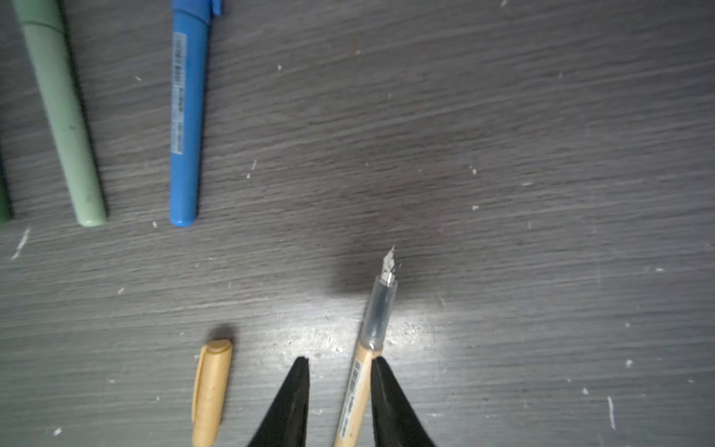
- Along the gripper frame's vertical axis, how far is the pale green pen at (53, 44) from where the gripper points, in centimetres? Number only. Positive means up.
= 10
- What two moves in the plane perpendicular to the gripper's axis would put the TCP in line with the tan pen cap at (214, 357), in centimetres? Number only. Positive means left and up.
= (6, -2)
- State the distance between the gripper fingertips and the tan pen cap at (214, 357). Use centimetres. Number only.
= 7
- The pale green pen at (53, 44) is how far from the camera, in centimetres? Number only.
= 11
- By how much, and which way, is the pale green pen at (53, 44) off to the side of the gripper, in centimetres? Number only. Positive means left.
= 12
